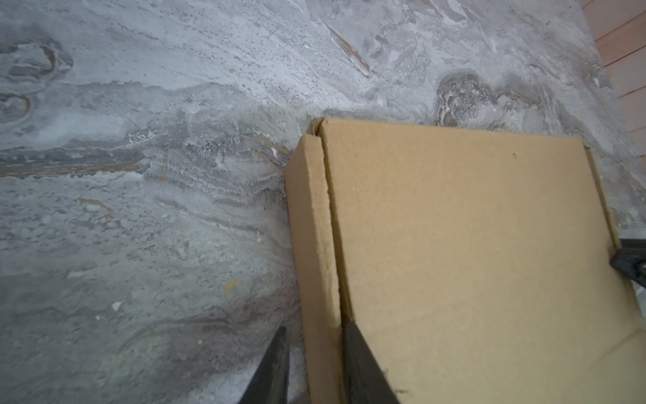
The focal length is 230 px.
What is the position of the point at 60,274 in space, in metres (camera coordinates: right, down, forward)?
(-0.115, 0.028, 0.102)

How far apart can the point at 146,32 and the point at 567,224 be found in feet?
1.031

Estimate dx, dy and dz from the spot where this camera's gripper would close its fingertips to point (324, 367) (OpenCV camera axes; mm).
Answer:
(5, 16, 7)

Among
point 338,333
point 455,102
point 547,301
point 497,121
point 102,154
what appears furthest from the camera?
point 497,121

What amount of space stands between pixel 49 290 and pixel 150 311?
0.041 meters

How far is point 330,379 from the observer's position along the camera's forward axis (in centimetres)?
9.5

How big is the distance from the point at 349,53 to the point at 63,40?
0.180m

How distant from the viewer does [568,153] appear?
19.5 cm

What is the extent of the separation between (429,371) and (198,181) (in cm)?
15.0

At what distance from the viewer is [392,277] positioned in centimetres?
10.7

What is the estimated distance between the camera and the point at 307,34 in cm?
17.8

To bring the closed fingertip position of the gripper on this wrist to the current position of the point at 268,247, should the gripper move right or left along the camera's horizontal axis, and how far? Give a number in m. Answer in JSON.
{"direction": "left", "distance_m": 0.028}

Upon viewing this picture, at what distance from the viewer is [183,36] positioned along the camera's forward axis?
0.141m

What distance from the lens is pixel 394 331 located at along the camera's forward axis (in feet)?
0.337

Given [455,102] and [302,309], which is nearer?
[302,309]

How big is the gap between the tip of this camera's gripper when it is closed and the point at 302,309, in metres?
0.036

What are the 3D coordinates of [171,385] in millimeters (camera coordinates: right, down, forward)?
(-70, 80, 109)

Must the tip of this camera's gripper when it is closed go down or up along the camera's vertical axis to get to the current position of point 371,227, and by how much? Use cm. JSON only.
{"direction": "up", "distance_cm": 4.2}

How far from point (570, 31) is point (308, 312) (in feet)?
2.040

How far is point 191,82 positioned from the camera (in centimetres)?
13.8

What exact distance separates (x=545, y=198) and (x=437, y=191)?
0.352ft

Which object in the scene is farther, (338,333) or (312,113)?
(312,113)

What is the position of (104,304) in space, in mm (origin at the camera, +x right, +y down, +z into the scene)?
(-99, 42, 105)

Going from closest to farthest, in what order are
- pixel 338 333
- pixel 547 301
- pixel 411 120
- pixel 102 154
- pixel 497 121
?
pixel 338 333, pixel 102 154, pixel 547 301, pixel 411 120, pixel 497 121

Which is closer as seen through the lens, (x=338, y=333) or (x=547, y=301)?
(x=338, y=333)

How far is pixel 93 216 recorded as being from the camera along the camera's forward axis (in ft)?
0.361

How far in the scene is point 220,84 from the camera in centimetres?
14.5
